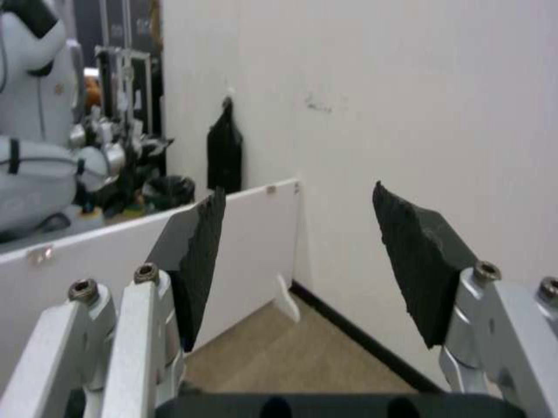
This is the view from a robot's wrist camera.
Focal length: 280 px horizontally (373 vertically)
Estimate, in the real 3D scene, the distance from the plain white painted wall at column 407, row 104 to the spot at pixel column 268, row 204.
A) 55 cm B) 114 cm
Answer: A
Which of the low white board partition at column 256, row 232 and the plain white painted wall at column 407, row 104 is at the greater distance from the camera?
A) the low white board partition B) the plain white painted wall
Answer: A
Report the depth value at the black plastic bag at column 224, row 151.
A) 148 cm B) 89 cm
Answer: A
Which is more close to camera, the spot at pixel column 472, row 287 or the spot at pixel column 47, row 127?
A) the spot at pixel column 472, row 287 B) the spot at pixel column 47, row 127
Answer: A
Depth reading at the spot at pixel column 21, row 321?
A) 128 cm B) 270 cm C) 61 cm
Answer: C
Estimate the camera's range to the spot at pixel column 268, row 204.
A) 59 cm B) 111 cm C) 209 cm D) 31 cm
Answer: B
